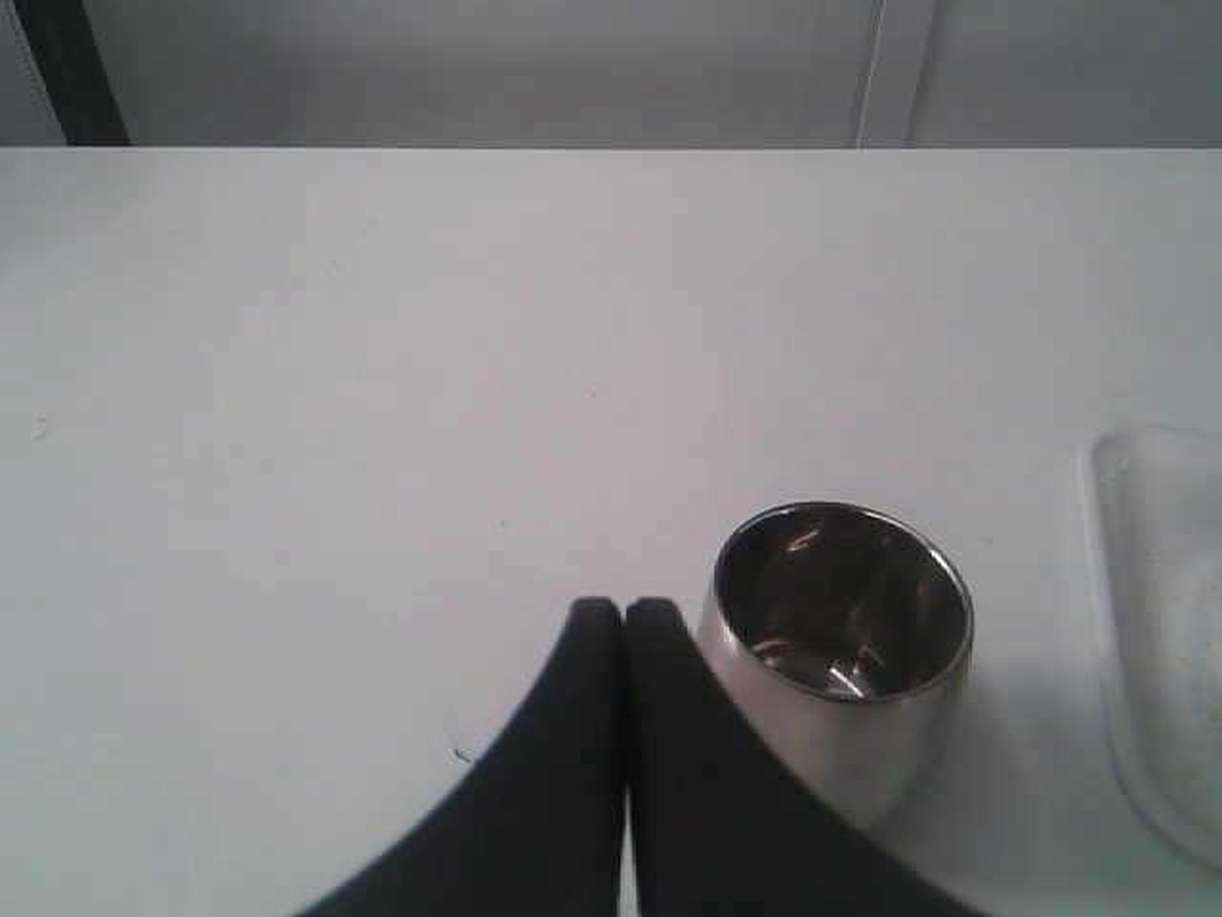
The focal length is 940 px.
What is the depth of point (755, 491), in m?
0.38
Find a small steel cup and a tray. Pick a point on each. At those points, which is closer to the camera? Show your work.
Small steel cup: at (833, 631), depth ≈ 29.5 cm
Tray: at (1152, 478), depth ≈ 38.4 cm
Depths: 29.5 < 38.4
Closer to the camera: small steel cup
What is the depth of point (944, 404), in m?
0.43
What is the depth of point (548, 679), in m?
0.09
